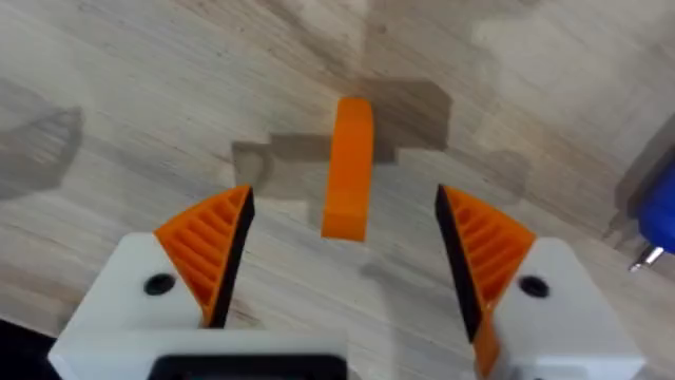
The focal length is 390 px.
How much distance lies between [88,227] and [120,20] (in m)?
0.152

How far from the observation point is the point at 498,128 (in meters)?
0.241

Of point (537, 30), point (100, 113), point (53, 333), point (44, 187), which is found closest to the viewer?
point (537, 30)

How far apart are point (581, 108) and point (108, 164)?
305 millimetres

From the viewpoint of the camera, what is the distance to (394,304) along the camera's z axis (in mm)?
310

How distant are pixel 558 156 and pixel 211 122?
223mm

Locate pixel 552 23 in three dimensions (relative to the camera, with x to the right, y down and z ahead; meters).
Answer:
(0.117, -0.089, 0.214)

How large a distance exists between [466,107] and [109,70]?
21.5 cm

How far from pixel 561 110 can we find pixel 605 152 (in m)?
0.045

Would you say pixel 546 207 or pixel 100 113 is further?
pixel 546 207

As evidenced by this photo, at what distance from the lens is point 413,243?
282mm

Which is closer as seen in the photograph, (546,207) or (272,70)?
(272,70)

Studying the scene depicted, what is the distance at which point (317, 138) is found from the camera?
246mm

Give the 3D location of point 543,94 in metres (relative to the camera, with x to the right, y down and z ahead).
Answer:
(0.121, -0.054, 0.232)

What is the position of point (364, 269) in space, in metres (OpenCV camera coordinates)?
(0.017, 0.065, 0.294)

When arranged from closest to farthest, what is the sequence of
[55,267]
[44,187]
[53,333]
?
[44,187] → [55,267] → [53,333]

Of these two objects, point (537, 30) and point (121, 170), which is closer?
point (537, 30)

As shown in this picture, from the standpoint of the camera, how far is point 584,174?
0.255 metres

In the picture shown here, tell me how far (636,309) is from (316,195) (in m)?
0.273

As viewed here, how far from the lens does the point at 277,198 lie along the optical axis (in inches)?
10.50

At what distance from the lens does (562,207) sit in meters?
0.267

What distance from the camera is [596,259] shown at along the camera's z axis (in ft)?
0.941

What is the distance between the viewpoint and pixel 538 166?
25.3 cm
